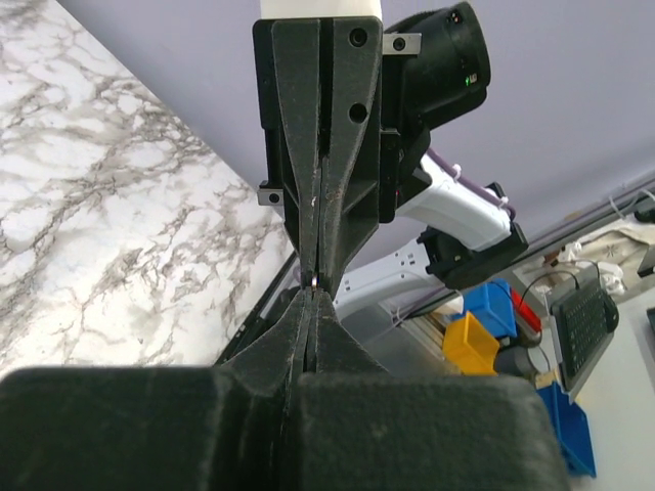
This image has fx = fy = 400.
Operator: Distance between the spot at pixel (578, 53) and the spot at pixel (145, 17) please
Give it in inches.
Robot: Roughly 30.7 inches.
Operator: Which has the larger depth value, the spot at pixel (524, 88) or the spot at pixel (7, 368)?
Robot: The spot at pixel (524, 88).
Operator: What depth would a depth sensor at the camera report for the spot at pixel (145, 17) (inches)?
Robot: Roughly 30.7 inches.
